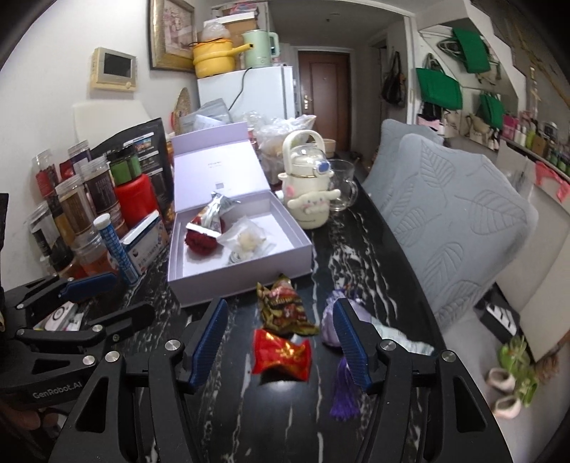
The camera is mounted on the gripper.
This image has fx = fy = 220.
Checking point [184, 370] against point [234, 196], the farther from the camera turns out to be point [234, 196].
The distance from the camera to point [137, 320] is 117 mm.
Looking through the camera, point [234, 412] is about 186 mm away.
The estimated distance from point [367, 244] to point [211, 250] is 302 mm.
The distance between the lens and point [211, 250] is 402 mm.
